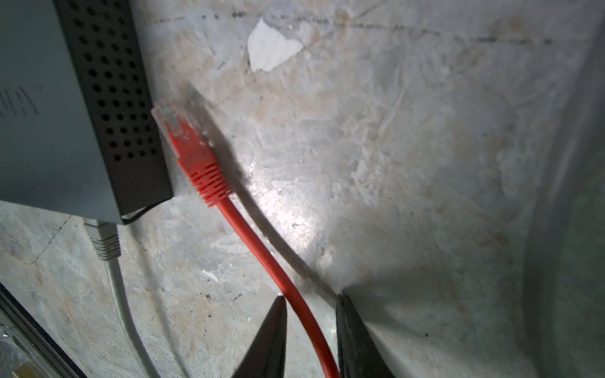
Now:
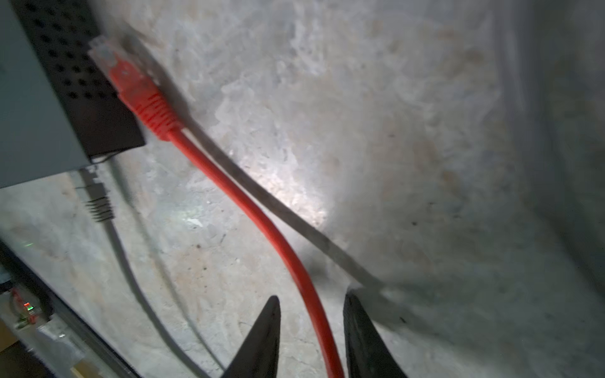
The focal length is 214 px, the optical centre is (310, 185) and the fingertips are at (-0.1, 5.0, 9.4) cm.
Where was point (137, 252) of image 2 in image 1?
[133, 282]
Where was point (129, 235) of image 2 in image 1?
[128, 265]
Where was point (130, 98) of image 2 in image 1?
[187, 165]
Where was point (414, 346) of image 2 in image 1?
out of view
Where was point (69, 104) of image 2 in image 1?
[113, 167]
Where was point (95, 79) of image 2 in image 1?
[140, 138]
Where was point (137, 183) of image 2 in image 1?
[151, 225]
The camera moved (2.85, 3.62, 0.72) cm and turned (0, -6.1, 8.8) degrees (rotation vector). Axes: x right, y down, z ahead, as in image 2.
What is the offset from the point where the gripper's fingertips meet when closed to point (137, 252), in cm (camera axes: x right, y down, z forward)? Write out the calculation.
In image 1: (133, 282)
Lens distortion: small
Corrected for the turn = (133, 282) rotated by (0, 6.1, -8.8) degrees = (183, 297)
Parallax in x = 183 - 137 = 46 px
Pixels from centre = 183 - 310 = -127 px
Depth = (focal length * move right - pixels from centre * move ahead) / parallax = (214 * 2.85 - (-127) * 0.72) / 46 = (609.9 - (-91.44)) / 46 = 701.34 / 46 = 15.2 cm
Right of the camera ~ -12.4 cm
Down from the camera ~ 4.4 cm
From the fingertips = (right, down, depth) - fingertips = (-12.4, 4.4, 15.2) - (-0.1, 5.0, 9.4) = (-12.3, -0.6, 5.8) cm
If I closed now, would that point be between the fingertips? no
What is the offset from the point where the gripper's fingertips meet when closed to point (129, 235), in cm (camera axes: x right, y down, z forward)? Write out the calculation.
In image 1: (128, 265)
Lens distortion: small
Corrected for the turn = (128, 265) rotated by (0, 6.1, -8.8) degrees = (177, 282)
Parallax in x = 177 - 129 = 48 px
Pixels from centre = 177 - 310 = -133 px
Depth = (focal length * move right - pixels from centre * move ahead) / parallax = (214 * 2.85 - (-133) * 0.72) / 48 = (609.9 - (-95.76)) / 48 = 705.66 / 48 = 14.7 cm
Right of the camera ~ -12.5 cm
Down from the camera ~ 3.2 cm
From the fingertips = (right, down, depth) - fingertips = (-12.5, 3.2, 14.7) - (-0.1, 5.0, 9.4) = (-12.4, -1.8, 5.3) cm
If I closed now, would that point be between the fingertips? no
